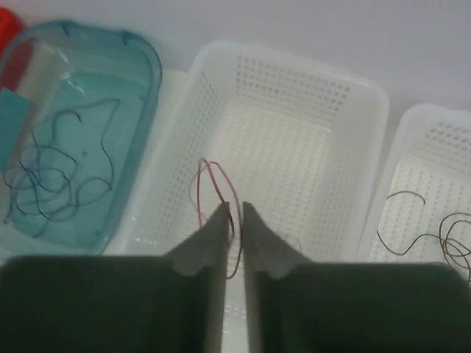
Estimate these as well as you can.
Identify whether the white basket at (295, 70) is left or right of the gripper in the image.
right
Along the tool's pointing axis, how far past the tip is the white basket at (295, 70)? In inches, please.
11.5 inches
